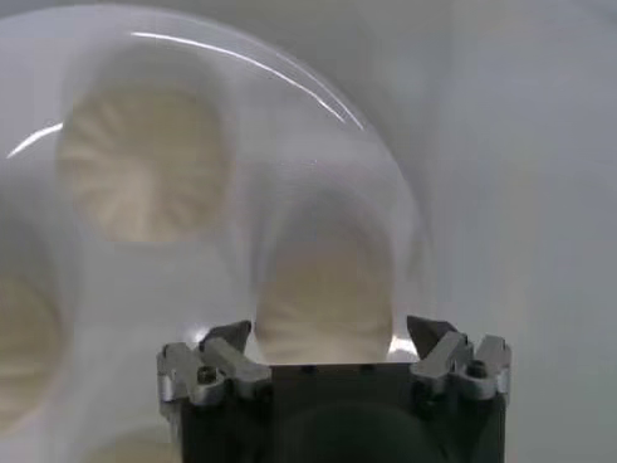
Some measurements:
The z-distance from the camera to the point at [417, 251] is 251 mm.
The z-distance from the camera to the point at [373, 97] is 264 mm.
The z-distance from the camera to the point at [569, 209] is 298 mm.
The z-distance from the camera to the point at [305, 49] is 254 mm.
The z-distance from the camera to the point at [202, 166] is 207 mm.
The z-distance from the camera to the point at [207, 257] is 241 mm.
